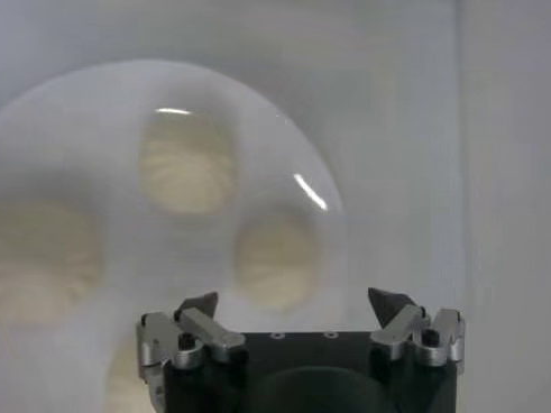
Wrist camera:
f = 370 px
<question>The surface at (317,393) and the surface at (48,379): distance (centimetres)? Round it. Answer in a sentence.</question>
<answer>The vector from the surface at (317,393) to the surface at (48,379) has a length of 23 cm.</answer>
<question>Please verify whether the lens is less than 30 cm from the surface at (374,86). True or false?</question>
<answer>False.</answer>
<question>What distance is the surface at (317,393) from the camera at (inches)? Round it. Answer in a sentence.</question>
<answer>In camera coordinates, the surface at (317,393) has a depth of 5 in.</answer>
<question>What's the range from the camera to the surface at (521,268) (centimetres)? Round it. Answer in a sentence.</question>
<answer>From where the picture was taken, the surface at (521,268) is about 42 cm away.</answer>
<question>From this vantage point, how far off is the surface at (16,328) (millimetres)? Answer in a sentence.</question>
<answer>In this image, the depth of the surface at (16,328) is roughly 252 mm.</answer>
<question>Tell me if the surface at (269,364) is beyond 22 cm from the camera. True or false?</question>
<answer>False.</answer>
